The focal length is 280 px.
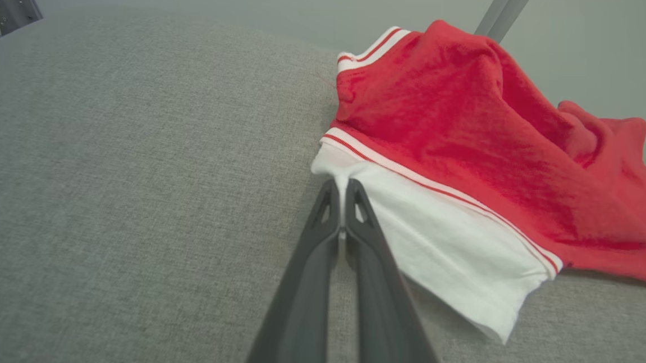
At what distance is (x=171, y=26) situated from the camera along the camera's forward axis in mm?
259

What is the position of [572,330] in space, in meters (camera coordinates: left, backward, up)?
(-0.147, -0.150, -0.088)

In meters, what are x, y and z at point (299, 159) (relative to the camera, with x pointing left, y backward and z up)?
(0.015, -0.184, 0.015)

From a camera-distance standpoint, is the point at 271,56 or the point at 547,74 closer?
the point at 271,56

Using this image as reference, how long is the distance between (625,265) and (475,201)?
0.12 meters

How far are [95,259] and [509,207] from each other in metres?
0.24

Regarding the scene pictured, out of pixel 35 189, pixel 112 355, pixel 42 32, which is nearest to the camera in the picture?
pixel 112 355

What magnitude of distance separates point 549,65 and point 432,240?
0.69m

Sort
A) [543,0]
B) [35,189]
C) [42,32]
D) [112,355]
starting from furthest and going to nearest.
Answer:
[543,0]
[42,32]
[35,189]
[112,355]

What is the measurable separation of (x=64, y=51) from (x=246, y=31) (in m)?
0.15

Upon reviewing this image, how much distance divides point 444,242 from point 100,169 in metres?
0.19

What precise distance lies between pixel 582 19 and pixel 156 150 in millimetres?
759

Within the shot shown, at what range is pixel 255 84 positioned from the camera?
224mm

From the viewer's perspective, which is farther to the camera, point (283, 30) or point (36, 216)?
point (283, 30)

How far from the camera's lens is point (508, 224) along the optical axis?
15.9 cm

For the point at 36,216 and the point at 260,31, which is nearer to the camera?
the point at 36,216

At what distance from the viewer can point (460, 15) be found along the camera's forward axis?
52.9 centimetres

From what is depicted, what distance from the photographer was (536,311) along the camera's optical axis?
0.15m

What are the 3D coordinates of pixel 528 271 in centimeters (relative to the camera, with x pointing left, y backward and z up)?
(-11.4, -14.5, -5.0)

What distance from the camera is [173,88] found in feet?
0.67

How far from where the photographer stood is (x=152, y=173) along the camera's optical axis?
159 millimetres

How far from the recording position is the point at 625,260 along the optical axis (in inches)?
6.57

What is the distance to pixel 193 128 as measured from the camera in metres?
0.18
